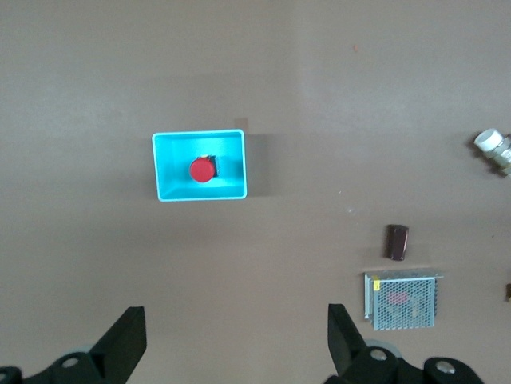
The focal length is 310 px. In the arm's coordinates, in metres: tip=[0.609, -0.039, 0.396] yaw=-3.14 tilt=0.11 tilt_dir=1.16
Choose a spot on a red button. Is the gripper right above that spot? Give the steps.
Red button: at (201, 170)
Where the gripper would land: (262, 187)
Gap right in the image ≈ -0.092 m
Gap up in the image ≈ 0.040 m
Image right, in the arm's axes = (cos(yaw), sin(yaw)) = (cos(-3.14), sin(-3.14)) = (-1.000, -0.002)
Image up, in the arm's axes = (-sin(yaw), cos(yaw)) = (0.002, -1.000)
Move = gap right × image right + gap up × image up = -0.092 × (-1.000, -0.002) + 0.040 × (0.002, -1.000) = (0.092, -0.040) m
New position = tip + move = (0.609, -0.039) + (0.092, -0.040) = (0.701, -0.079) m
Length of the move = √(0.092² + (-0.040)²) = 0.100 m
Lined up (within 0.02 m)? 0.100 ≥ 0.02, so no
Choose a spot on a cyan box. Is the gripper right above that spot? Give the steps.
Cyan box: at (164, 189)
Where the gripper would land: (262, 187)
Gap right in the image ≈ -0.161 m
Gap up in the image ≈ 0.007 m
Image right, in the arm's axes = (cos(yaw), sin(yaw)) = (cos(-3.14), sin(-3.14)) = (-1.000, -0.002)
Image up, in the arm's axes = (-sin(yaw), cos(yaw)) = (0.002, -1.000)
Move = gap right × image right + gap up × image up = -0.161 × (-1.000, -0.002) + 0.007 × (0.002, -1.000) = (0.161, -0.007) m
New position = tip + move = (0.609, -0.039) + (0.161, -0.007) = (0.770, -0.046) m
Length of the move = √(0.161² + (-0.007)²) = 0.161 m
Lined up (within 0.02 m)? 0.161 ≥ 0.02, so no
